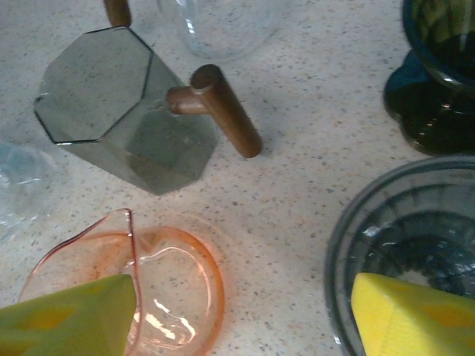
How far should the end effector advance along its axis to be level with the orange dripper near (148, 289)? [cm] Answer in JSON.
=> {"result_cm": 9.5}
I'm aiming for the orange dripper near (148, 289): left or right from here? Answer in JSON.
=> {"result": "left"}
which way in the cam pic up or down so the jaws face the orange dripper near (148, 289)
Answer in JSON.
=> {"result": "down"}
